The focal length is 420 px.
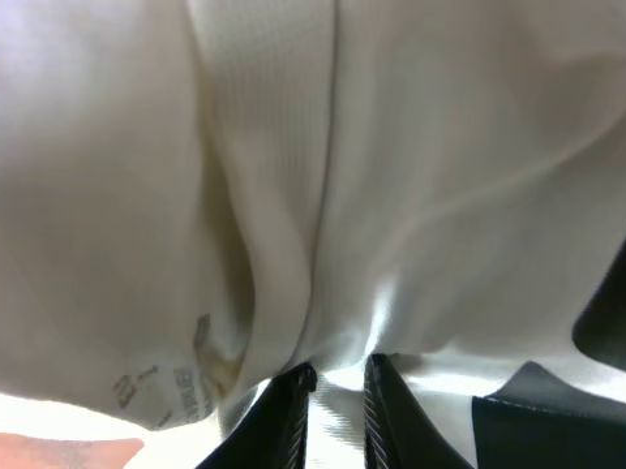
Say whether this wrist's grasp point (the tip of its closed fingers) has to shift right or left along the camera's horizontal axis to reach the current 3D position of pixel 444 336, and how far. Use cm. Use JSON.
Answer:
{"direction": "right", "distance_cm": 2.3}

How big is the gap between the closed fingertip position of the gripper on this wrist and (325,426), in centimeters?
1.9

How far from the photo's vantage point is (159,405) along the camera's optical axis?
101mm

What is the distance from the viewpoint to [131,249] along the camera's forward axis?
0.085 meters

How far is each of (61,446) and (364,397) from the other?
0.114 meters

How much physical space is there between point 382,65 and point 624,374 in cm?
7.4

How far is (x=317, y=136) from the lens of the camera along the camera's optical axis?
76 millimetres

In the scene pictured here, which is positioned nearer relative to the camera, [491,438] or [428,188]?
[428,188]

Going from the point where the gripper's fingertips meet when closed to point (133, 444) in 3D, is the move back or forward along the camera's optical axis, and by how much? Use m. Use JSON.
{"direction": "forward", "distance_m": 0.047}

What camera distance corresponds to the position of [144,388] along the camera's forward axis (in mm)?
98

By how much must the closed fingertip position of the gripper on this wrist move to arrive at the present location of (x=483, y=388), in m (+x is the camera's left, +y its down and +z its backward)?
(-0.034, 0.001, 0.000)

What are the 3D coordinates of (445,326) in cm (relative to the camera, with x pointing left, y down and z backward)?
(-2.8, 1.9, -8.8)

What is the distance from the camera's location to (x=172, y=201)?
0.081m

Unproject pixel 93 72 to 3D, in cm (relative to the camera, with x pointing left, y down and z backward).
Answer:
(3.6, -2.7, -7.1)

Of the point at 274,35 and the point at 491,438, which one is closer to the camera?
the point at 274,35

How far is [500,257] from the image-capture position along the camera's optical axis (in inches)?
3.11

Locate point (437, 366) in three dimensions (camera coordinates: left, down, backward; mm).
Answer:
(-28, 30, -94)

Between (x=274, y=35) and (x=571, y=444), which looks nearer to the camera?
(x=274, y=35)

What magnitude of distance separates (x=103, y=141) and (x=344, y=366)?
0.068 meters

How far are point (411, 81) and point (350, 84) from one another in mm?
10

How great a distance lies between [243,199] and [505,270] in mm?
52

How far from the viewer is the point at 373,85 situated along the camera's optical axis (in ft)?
0.236

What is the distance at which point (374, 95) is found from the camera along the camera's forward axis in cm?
7.3

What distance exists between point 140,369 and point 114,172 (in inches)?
1.75

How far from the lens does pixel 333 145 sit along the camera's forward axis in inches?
3.01
